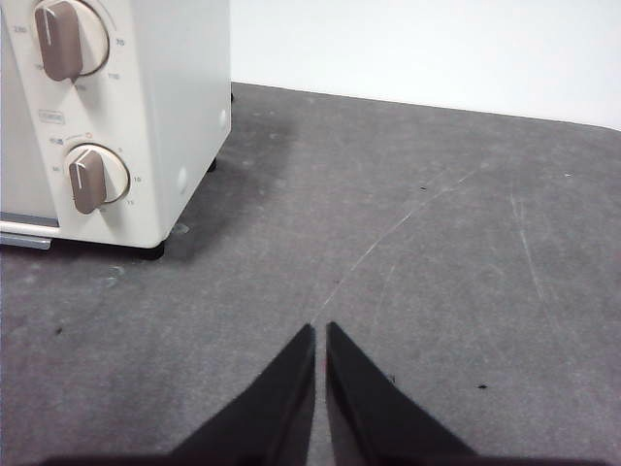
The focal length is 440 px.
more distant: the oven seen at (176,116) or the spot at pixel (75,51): the oven seen at (176,116)
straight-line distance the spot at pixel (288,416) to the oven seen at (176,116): 23.8 centimetres
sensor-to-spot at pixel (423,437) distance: 6.9 centimetres
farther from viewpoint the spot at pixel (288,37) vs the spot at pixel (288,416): the spot at pixel (288,37)
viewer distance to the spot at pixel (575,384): 26.2 centimetres
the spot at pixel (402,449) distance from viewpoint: 6.6 centimetres
